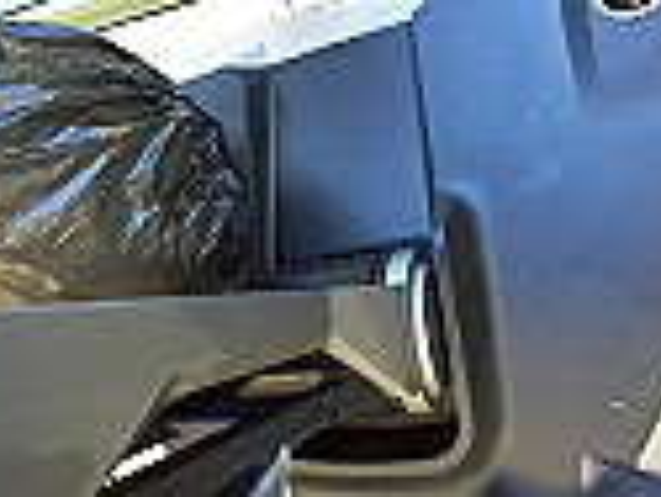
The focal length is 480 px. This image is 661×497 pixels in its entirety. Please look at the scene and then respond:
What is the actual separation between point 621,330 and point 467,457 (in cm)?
14.7

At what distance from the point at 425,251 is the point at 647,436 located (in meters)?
0.203

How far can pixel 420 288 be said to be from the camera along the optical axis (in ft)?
1.146

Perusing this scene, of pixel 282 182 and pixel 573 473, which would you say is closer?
pixel 573 473

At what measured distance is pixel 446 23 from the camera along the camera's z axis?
1.385 feet

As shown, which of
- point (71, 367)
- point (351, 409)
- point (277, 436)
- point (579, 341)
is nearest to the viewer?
point (71, 367)

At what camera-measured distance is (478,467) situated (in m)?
0.350

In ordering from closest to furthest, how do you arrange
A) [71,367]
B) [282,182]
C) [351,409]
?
[71,367] < [351,409] < [282,182]

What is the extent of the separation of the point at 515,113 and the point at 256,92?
11.47 inches

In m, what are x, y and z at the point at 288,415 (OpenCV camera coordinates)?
(-0.019, 0.075, 0.217)

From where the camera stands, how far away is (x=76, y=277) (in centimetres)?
28.8

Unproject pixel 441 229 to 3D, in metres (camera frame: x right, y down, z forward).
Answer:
(0.092, -0.015, 0.389)

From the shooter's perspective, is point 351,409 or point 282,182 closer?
point 351,409

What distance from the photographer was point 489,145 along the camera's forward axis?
0.389m

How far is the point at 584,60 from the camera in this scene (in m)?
0.366

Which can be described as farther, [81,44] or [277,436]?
[81,44]

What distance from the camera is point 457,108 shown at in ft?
1.333

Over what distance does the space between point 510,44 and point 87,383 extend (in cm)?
39.4

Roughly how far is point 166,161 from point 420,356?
21.7 cm

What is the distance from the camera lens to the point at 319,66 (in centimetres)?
50.4

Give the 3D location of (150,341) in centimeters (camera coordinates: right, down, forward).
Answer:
(-6.0, 3.1, 16.5)

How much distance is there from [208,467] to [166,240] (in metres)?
0.188

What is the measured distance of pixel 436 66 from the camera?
1.384ft
